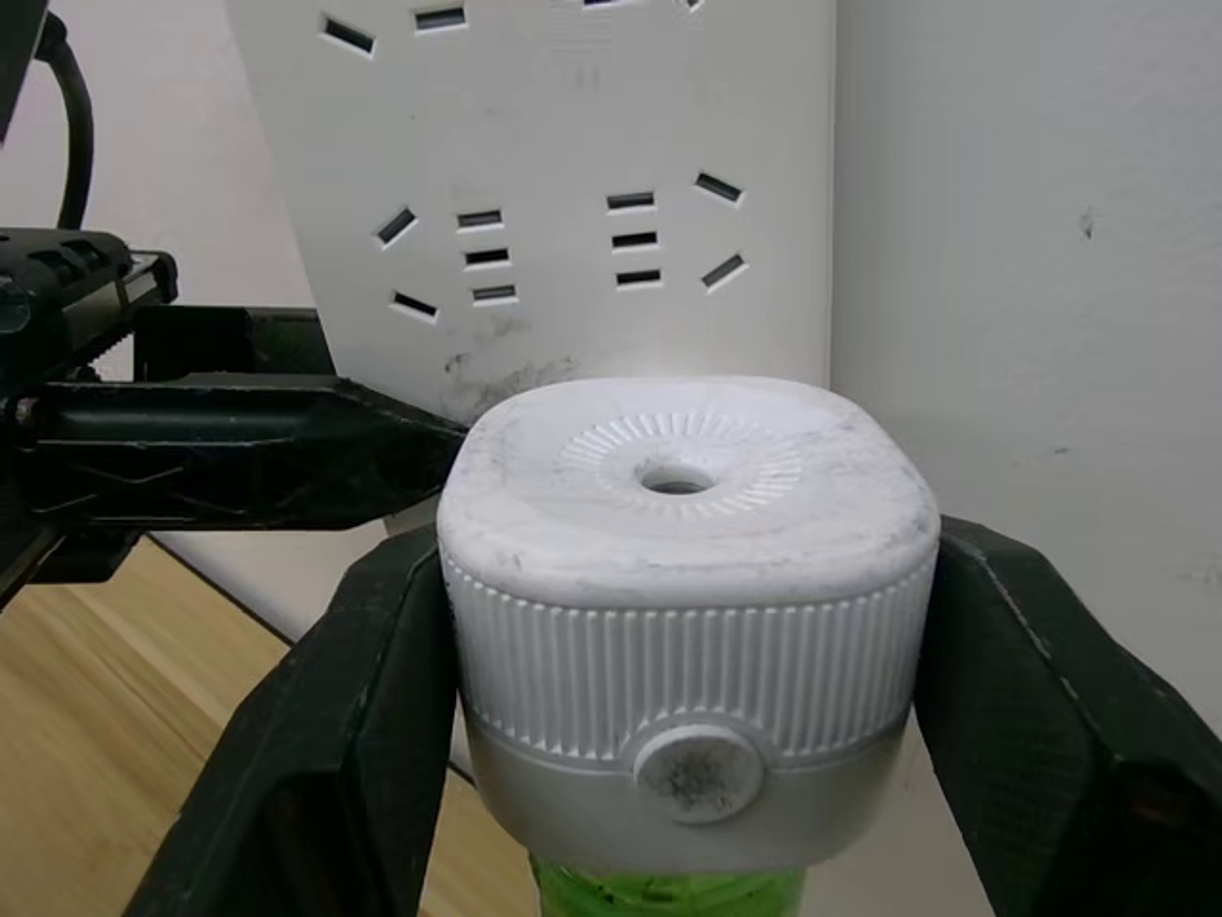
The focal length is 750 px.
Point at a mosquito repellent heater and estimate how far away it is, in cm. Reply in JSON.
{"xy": [684, 575], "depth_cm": 6.8}
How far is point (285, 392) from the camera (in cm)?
11.8
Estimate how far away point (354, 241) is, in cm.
11.1
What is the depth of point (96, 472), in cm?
11.7
